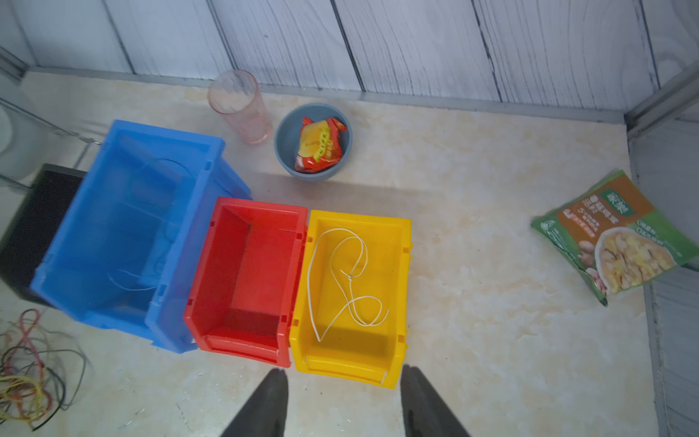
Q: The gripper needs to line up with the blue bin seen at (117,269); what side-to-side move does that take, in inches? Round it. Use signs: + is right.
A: -12
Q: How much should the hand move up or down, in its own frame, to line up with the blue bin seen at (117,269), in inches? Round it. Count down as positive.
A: 4
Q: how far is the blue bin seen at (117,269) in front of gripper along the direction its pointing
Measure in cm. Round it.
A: 21
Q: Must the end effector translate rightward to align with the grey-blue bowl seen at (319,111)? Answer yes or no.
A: no
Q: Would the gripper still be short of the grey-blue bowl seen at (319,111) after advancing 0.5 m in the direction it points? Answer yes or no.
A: no
